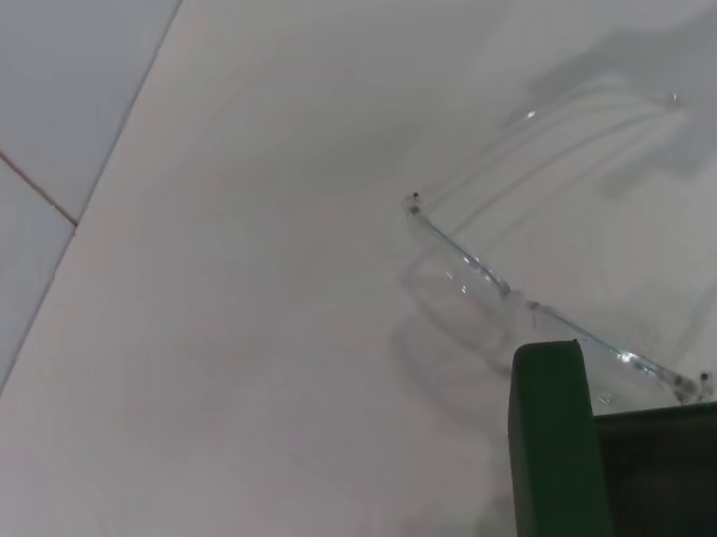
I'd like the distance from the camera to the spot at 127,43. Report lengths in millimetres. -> 508 millimetres
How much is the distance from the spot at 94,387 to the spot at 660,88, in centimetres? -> 31.6 centimetres
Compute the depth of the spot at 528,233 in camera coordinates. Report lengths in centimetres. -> 33.1 centimetres
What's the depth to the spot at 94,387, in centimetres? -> 36.6 centimetres
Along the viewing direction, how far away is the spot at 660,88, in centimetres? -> 35.6 centimetres
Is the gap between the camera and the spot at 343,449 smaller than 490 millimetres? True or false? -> True
